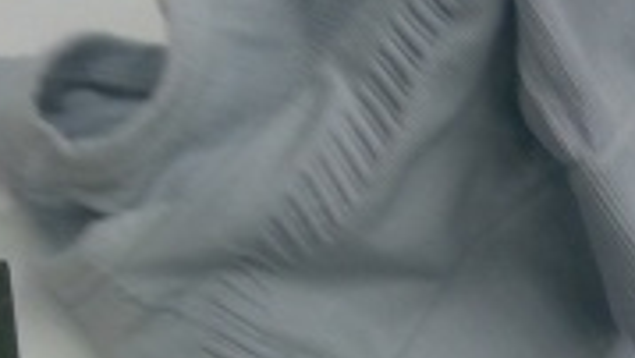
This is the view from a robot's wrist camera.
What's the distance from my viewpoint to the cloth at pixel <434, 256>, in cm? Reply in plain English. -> The cloth at pixel <434, 256> sits about 21.1 centimetres away.
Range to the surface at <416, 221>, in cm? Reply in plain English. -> Estimated at 20.5 centimetres.
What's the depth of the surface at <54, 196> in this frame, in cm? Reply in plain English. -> 22.9 centimetres.
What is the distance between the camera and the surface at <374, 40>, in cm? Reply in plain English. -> 19.7 centimetres from the camera.
